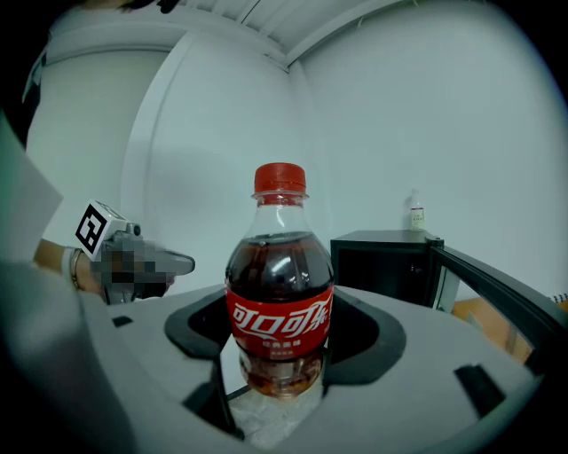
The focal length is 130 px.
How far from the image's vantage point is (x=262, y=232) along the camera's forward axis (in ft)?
0.219

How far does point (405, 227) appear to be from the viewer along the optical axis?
56.7 cm

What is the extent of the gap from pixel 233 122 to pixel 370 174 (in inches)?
32.30

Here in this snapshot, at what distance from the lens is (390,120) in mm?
525

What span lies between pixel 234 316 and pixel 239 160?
0.711 metres

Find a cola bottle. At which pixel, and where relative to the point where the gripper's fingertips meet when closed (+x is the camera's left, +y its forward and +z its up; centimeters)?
(280, 293), offset (-0.5, -5.6, 2.5)

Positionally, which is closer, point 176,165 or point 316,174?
point 176,165

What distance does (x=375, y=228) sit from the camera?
2.254 ft

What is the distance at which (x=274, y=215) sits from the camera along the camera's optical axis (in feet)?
0.217

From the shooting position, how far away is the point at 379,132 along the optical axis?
1.930ft

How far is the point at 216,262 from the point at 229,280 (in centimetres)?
56.1

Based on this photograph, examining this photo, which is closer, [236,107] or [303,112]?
[236,107]

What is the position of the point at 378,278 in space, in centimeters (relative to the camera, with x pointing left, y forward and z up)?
(-36.6, 43.9, -21.3)

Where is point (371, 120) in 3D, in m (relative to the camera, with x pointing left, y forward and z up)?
(-0.522, 0.601, 0.629)

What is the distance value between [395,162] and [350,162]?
10.59 inches

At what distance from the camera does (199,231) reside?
1.639 feet

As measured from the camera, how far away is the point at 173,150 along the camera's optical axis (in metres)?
0.426

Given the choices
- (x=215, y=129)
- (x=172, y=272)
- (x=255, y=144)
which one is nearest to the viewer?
(x=172, y=272)
